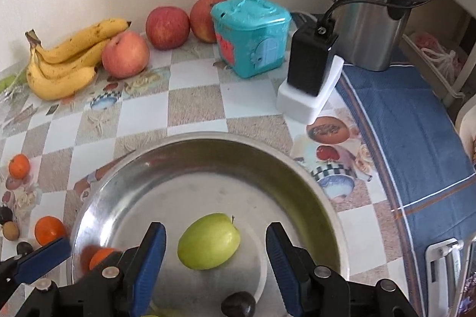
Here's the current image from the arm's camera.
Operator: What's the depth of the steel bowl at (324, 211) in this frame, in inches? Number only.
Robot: 6.4
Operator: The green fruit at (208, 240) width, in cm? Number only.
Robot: 5.1
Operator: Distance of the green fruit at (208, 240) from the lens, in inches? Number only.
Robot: 6.5
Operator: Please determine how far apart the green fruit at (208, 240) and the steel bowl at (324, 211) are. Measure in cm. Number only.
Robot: 9.1
